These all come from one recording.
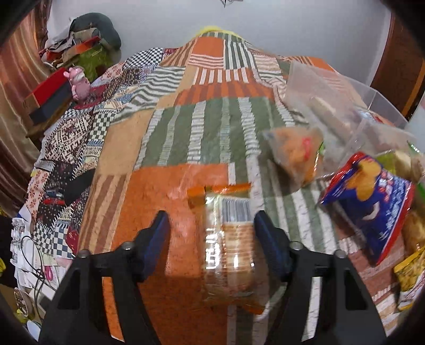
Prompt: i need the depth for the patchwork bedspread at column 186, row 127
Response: 8.0 inches, roughly.

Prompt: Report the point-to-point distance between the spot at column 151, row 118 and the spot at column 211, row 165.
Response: Approximately 5.5 inches.

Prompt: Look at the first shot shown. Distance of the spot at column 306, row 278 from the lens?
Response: I'd estimate 2.0 inches.

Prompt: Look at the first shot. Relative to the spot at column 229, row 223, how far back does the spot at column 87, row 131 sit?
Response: 11.5 inches.

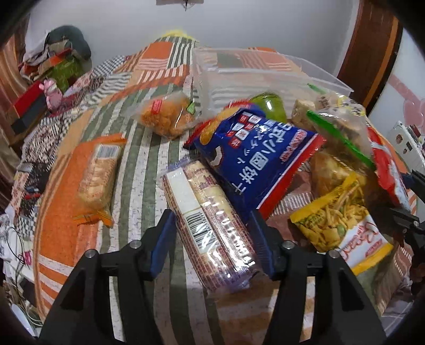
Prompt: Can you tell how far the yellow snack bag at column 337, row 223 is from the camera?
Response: I'd say 3.4 inches.

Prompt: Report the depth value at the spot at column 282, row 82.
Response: About 6.7 inches.

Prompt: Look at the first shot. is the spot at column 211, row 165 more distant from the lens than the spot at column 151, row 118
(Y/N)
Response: N

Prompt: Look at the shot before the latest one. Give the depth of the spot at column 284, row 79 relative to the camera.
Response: The depth is 15.6 inches.

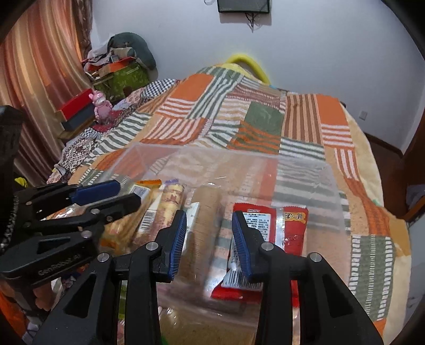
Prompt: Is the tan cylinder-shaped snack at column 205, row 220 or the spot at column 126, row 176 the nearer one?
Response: the tan cylinder-shaped snack at column 205, row 220

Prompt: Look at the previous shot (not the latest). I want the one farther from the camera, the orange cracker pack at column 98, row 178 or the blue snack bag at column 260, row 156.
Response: That's the orange cracker pack.

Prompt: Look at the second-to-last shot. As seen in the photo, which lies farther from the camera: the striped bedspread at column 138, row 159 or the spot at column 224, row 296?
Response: The striped bedspread at column 138, row 159.

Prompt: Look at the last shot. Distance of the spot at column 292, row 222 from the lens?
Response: Maybe 6.0 inches.

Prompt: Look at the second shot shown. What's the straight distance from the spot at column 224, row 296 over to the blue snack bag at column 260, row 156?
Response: Close to 3.9 inches.

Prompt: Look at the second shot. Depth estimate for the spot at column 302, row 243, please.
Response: Approximately 4.2 inches.

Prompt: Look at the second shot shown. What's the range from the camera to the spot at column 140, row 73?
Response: 17.6 inches, roughly.

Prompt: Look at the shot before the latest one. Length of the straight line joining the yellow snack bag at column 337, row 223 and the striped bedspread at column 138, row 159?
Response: Close to 7.6 inches.

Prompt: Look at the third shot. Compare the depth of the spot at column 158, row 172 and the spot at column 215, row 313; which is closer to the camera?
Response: The spot at column 215, row 313.

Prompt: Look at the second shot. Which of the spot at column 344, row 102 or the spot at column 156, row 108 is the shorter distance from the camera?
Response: The spot at column 344, row 102.

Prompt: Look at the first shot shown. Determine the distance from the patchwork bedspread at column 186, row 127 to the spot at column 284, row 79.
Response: It's about 15.1 inches.

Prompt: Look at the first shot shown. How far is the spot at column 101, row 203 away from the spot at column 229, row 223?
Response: Approximately 6.0 inches.

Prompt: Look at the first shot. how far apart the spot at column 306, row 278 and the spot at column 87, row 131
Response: The distance is about 23.3 inches.

